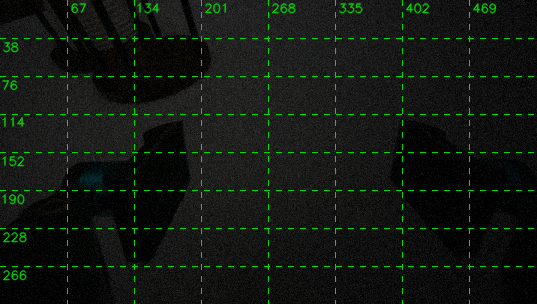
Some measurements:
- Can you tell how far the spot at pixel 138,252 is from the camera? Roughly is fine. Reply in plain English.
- Approximately 68 millimeters.
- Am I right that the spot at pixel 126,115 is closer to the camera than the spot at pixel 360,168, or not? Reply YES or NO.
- NO
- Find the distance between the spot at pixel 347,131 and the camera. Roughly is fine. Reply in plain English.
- Maybe 177 millimeters.
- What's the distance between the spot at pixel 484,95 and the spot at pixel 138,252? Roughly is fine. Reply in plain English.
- approx 225 millimeters
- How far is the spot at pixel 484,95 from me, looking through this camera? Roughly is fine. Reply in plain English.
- 187 millimeters.
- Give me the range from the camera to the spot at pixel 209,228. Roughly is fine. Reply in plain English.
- It's about 138 millimeters away.
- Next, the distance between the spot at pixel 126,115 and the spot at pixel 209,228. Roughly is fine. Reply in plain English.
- Estimated: 131 millimeters.
